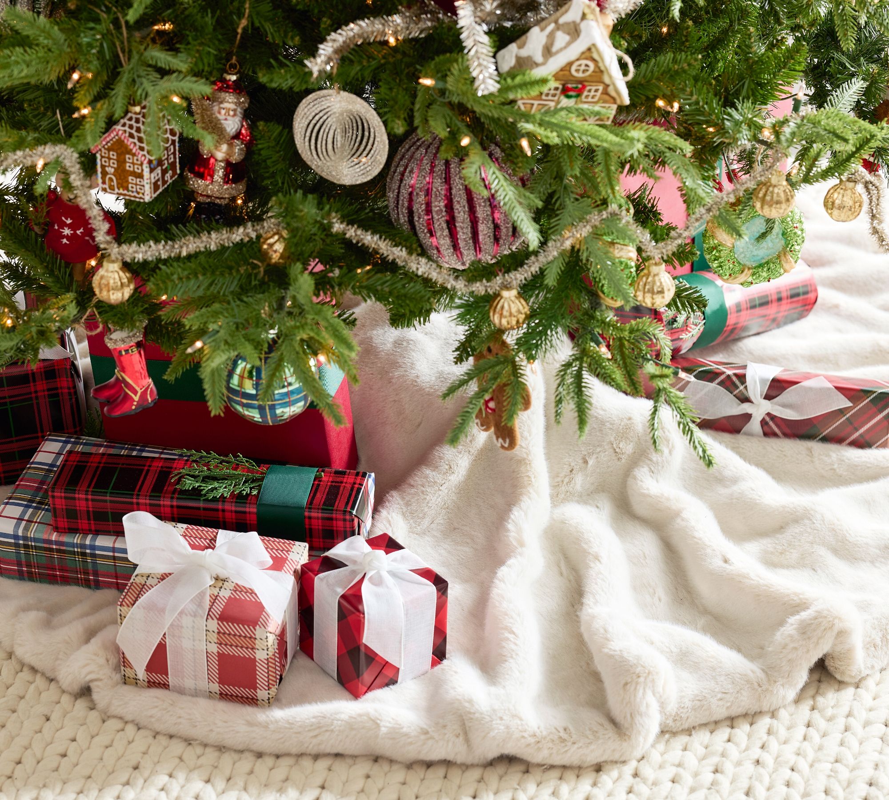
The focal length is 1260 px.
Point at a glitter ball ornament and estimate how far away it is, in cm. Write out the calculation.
Position in the image: (448, 206)
Endpoints: (394, 156), (498, 256)
Size in pixels = √((498 - 394)² + (256 - 156)²) = 144 px
True size ≈ 11.9 cm
Depth = focal length × true size / size in pixels = 1260 × 11.9 / 144 = 104.1 cm
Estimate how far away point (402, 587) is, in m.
1.22
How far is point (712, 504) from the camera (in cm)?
142.2
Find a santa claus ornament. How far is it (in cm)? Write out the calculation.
Position in the image: (226, 146)
Endpoints: (213, 202), (229, 64)
Size in pixels = √((229 - 213)² + (202 - 64)²) = 139 px
True size ≈ 11.8 cm
Depth = focal length × true size / size in pixels = 1260 × 11.8 / 139 = 107.0 cm
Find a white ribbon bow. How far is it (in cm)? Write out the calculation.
Position in the image: (190, 594)
Endpoints: (131, 662), (254, 530)
Size in pixels = √((254 - 131)² + (662 - 530)²) = 180 px
True size ≈ 17.1 cm
Depth = focal length × true size / size in pixels = 1260 × 17.1 / 180 = 119.7 cm
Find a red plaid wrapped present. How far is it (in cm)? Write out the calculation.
Position in the image: (158, 494)
Endpoints: (49, 489), (371, 510)
Size in pixels = √((371 - 49)² + (510 - 489)²) = 323 px
True size ≈ 33.6 cm
Depth = focal length × true size / size in pixels = 1260 × 33.6 / 323 = 131.1 cm
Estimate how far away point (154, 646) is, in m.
1.20
